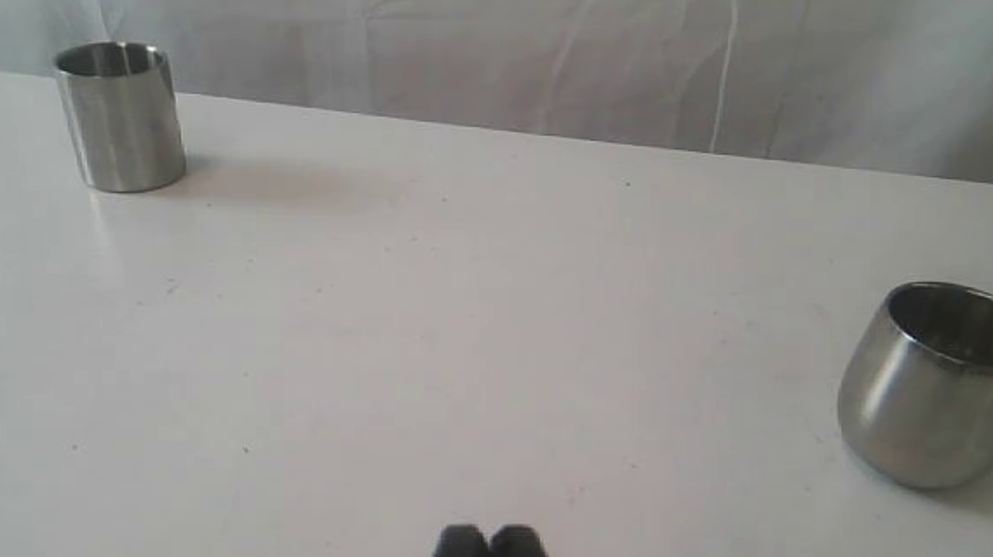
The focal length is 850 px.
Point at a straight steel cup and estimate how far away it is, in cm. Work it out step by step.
Position in the image: (122, 114)
Edges: (107, 42), (134, 193)
Size in pixels = sqrt((134 - 107)^2 + (193 - 42)^2) = 153 px
Actual size: about 11.0 cm
Distance from the camera = focal length * actual size / size in pixels = 850 * 11.0 / 153 = 61.1 cm
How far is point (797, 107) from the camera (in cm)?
76.0
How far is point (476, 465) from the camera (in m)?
0.391
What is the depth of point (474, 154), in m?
0.710
